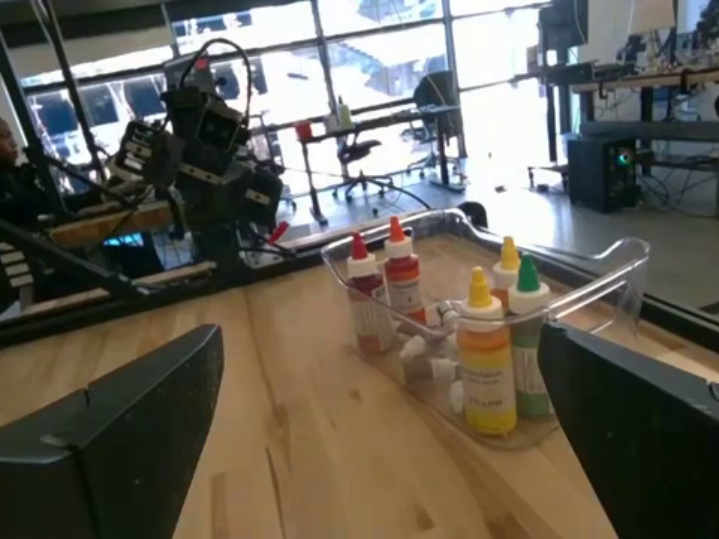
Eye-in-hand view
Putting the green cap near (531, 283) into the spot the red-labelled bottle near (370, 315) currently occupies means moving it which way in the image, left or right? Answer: Left
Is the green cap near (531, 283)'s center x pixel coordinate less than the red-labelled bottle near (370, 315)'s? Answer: No
